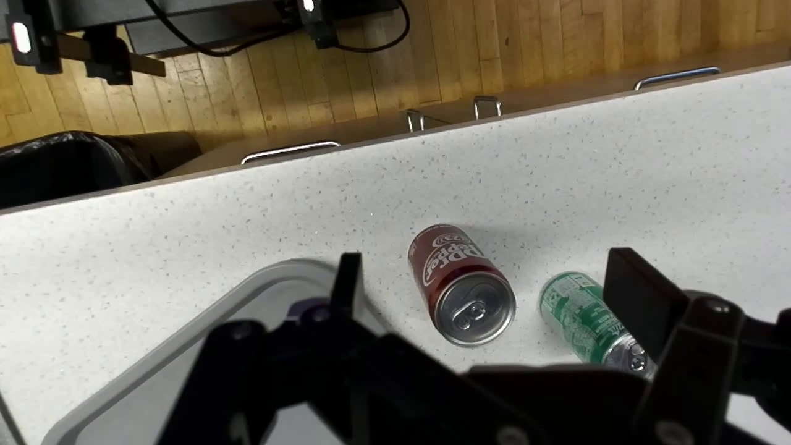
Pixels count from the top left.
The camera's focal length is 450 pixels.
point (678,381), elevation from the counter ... 296 millimeters
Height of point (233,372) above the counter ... 274 millimeters
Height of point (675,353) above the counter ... 289 millimeters
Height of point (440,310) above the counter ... 101 millimeters
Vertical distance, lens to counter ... 358 millimeters
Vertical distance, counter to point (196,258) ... 0 millimeters
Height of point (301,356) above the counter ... 262 millimeters
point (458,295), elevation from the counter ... 101 millimeters
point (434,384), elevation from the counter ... 288 millimeters
